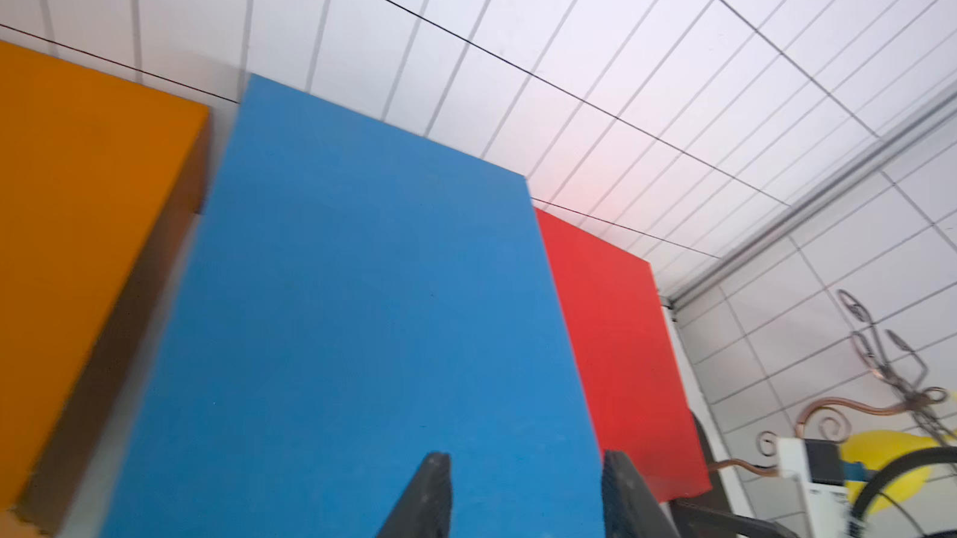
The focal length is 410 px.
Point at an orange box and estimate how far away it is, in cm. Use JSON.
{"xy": [42, 251], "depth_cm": 27.1}
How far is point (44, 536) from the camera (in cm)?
26.6
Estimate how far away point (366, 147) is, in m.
0.347
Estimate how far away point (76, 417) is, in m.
0.261
